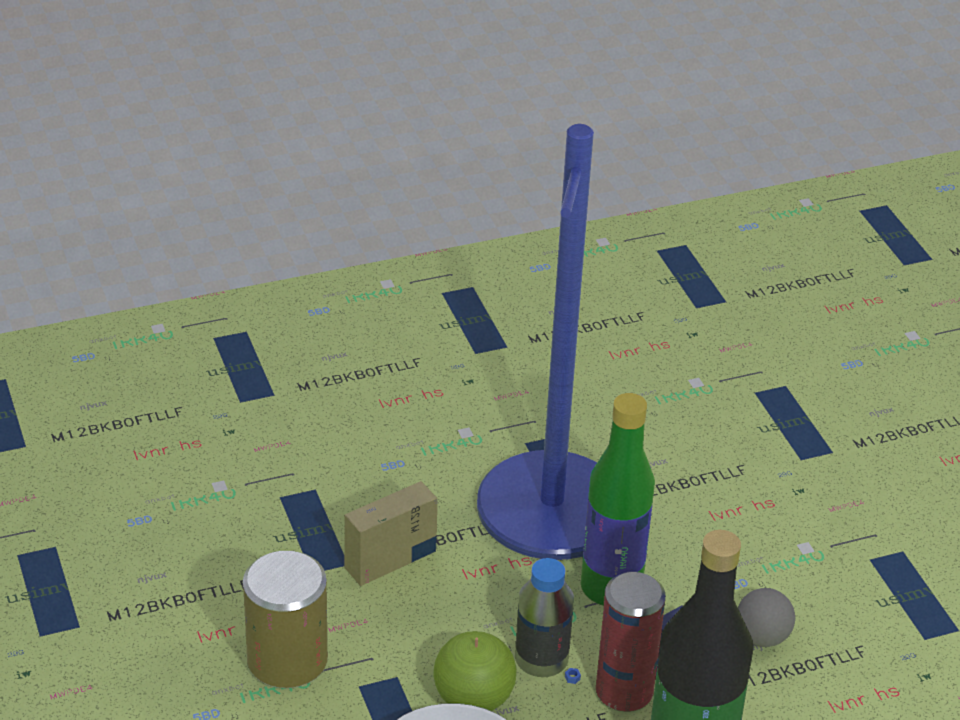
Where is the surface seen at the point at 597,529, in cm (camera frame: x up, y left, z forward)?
(-15.7, -10.9, 201.2)

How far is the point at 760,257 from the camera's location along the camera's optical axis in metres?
2.497

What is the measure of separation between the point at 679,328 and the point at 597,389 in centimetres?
14.3

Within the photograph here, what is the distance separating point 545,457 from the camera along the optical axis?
2114mm

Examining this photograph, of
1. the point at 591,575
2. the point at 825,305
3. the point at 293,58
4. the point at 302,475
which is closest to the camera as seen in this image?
the point at 591,575

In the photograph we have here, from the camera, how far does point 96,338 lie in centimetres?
234.6

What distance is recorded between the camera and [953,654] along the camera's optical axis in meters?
2.035

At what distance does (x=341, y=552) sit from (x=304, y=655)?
18.1cm

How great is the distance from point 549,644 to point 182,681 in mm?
336

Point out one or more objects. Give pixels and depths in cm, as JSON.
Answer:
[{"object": "box", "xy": [390, 533], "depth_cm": 205.6}]

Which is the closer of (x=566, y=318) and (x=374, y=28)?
(x=566, y=318)

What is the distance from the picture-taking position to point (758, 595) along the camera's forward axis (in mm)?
2011

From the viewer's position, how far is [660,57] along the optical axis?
4.580 metres

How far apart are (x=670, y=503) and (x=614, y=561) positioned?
0.560 ft

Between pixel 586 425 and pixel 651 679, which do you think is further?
pixel 586 425

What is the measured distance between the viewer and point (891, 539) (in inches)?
84.63

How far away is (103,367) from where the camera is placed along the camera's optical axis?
2309mm

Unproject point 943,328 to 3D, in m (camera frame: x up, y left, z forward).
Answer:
(0.035, -0.514, 2.408)
